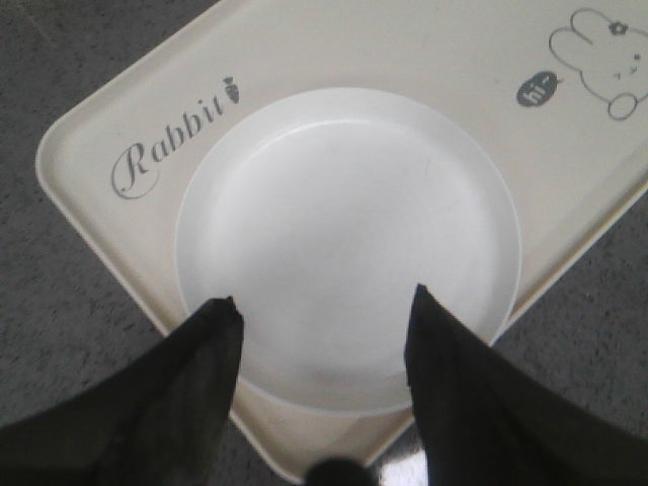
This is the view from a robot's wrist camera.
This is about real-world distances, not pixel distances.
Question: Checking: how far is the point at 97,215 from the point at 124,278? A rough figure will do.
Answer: 5 centimetres

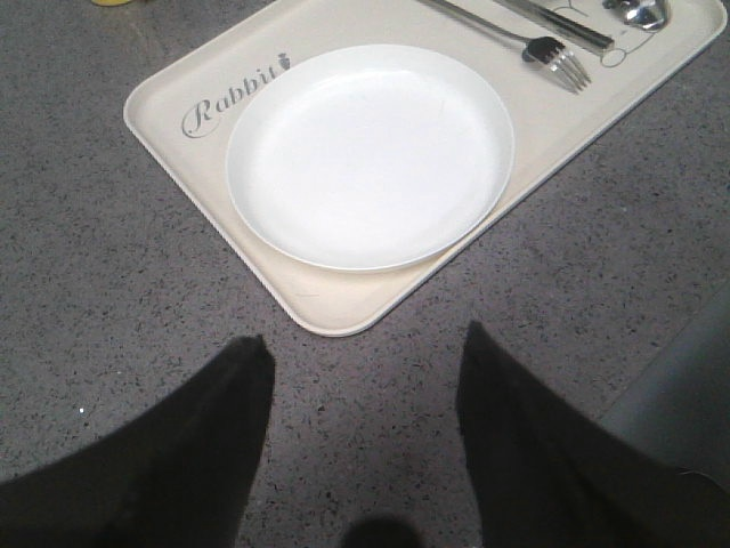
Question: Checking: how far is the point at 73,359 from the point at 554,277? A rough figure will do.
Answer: 28 centimetres

